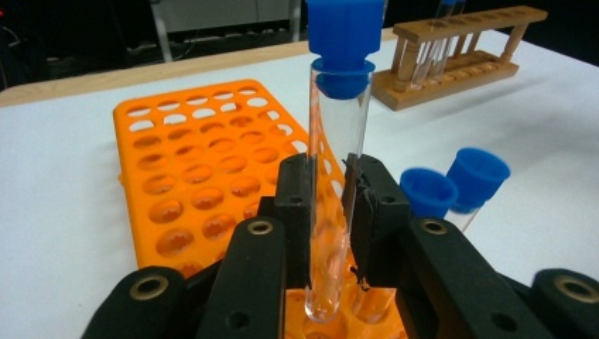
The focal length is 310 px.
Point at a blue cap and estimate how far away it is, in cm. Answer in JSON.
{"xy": [430, 189], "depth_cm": 7.8}
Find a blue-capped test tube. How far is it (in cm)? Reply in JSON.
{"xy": [346, 20], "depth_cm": 5.3}
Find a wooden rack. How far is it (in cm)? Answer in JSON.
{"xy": [475, 68], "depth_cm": 42.3}
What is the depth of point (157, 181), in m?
0.182
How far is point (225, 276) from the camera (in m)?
0.057
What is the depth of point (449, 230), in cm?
7.1
